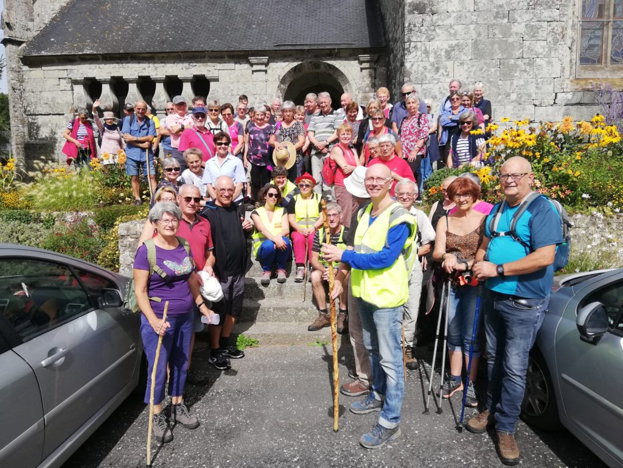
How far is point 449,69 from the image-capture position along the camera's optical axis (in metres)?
8.98

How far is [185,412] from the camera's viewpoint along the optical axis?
3.54 m

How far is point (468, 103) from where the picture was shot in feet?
23.9

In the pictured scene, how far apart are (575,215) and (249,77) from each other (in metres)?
10.5

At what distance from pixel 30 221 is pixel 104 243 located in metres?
1.69

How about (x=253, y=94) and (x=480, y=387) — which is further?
(x=253, y=94)

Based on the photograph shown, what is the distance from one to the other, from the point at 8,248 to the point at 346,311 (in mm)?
3475

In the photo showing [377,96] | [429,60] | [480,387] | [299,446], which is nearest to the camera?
[299,446]

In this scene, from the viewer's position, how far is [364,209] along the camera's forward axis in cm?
340

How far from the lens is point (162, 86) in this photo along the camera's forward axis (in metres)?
13.9

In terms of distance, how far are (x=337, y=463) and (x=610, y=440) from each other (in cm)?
174

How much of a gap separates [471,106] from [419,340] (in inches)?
175

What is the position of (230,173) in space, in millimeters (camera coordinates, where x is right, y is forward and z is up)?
(-1098, 5758, 810)

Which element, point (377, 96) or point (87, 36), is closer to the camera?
point (377, 96)

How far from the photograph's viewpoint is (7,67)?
49.5 feet

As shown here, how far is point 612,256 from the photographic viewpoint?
20.0ft

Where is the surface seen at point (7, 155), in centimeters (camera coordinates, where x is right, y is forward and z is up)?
(-1810, 2536, 469)

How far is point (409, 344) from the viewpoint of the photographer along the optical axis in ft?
14.4

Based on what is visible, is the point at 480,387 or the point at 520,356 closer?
the point at 520,356

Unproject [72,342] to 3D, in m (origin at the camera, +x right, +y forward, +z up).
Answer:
(-1.59, 2.84, -0.72)

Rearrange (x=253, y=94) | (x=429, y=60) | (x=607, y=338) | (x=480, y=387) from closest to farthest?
1. (x=607, y=338)
2. (x=480, y=387)
3. (x=429, y=60)
4. (x=253, y=94)

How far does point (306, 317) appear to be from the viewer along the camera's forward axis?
18.3ft

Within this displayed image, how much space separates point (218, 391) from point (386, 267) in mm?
2164
